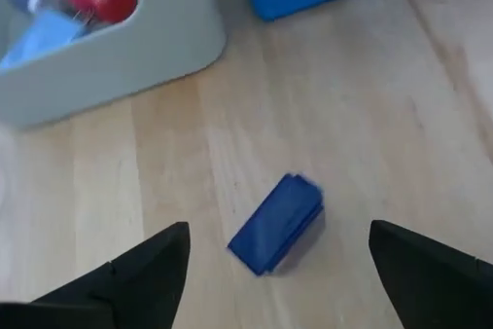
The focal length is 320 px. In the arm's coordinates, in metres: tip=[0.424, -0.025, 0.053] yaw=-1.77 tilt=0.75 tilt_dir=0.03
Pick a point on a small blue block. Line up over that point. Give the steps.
Small blue block: pixel (291, 207)
Going straight down, the gripper lands at: (287, 243)
Gap right in the image ≈ 0.002 m
Gap up in the image ≈ 0.015 m
Image right, in the arm's axes = (cos(yaw), sin(yaw)) = (cos(-1.77), sin(-1.77)) = (-0.198, -0.980)
Image up, in the arm's axes = (-sin(yaw), cos(yaw)) = (0.980, -0.198)
Move = gap right × image right + gap up × image up = 0.002 × (-0.198, -0.980) + 0.015 × (0.980, -0.198) = (0.014, -0.005) m
Target = tip + move = (0.424, -0.025) + (0.014, -0.005) = (0.438, -0.030) m
Length of the move = √(0.014² + (-0.005)²) = 0.015 m
Lined up before the move (within 0.02 m)? 0.015 < 0.02, so yes
